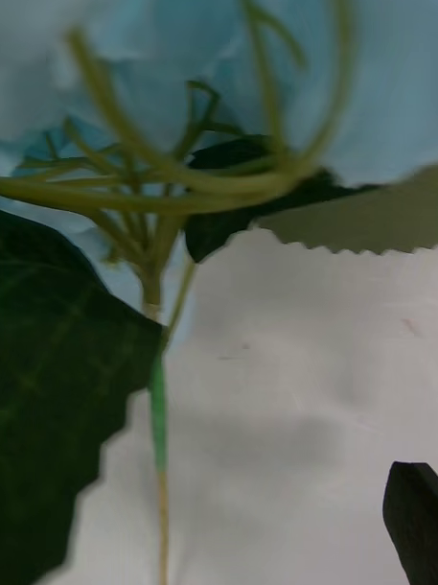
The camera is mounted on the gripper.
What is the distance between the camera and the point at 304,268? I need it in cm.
about 11.1 cm
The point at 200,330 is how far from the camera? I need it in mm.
about 122 mm
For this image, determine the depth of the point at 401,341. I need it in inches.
about 4.5 in
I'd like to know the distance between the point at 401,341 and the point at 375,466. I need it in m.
about 0.046 m
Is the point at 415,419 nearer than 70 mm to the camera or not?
no
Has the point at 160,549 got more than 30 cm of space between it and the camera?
no
